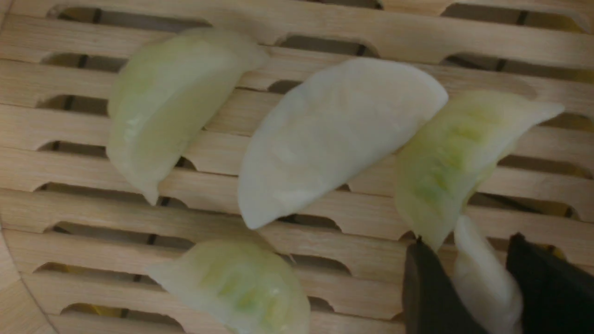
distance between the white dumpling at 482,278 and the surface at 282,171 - 2.3in
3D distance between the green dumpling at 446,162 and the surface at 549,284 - 1.5in
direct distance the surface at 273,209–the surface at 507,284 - 2.5in
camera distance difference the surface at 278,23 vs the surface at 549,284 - 1.8in
